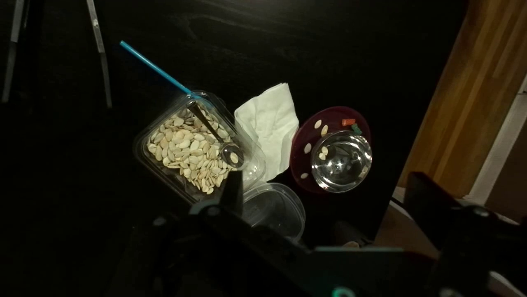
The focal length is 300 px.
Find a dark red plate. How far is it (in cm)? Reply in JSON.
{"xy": [332, 116], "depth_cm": 58.7}
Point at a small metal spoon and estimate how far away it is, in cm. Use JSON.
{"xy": [229, 147], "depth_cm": 51.3}
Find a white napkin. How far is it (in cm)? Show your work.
Location: (266, 118)
Edges: (258, 95), (288, 165)
Size in pixels = √((288 - 258)² + (165 - 95)²) = 76 px
Real size ≈ 14.6 cm
Depth = focal length × real size / size in pixels = 300 × 14.6 / 76 = 57.6 cm
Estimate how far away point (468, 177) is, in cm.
201.8
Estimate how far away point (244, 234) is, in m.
0.09
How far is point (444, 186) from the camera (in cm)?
196.6
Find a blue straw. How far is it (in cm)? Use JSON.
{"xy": [123, 43], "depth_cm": 42.3}
